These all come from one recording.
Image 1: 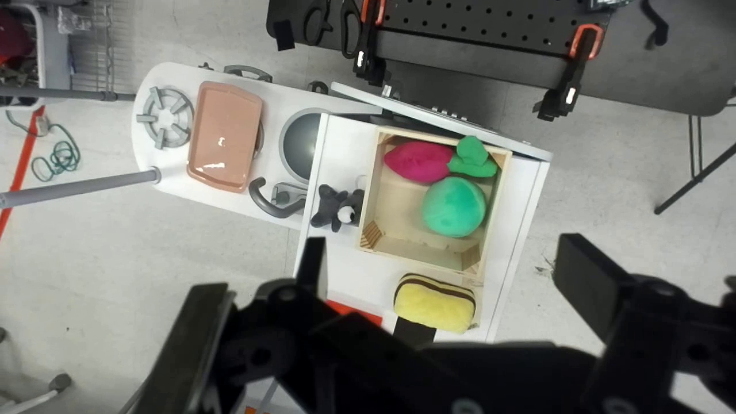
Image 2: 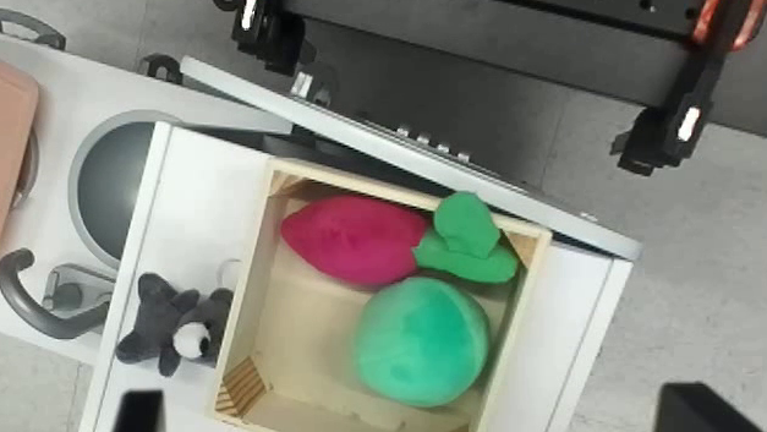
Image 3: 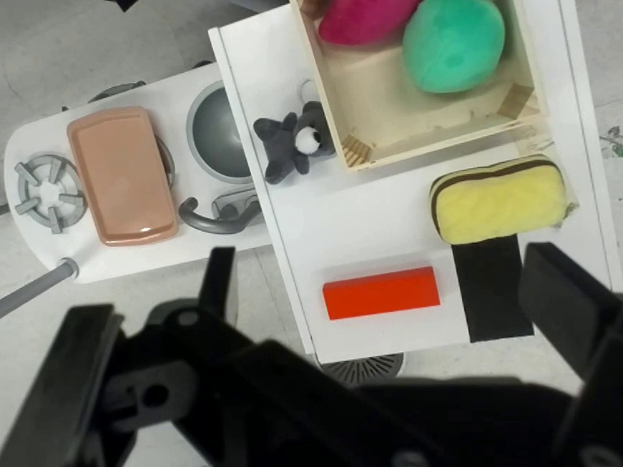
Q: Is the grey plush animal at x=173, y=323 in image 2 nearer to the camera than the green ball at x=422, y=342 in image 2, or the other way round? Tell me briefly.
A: Going with the green ball.
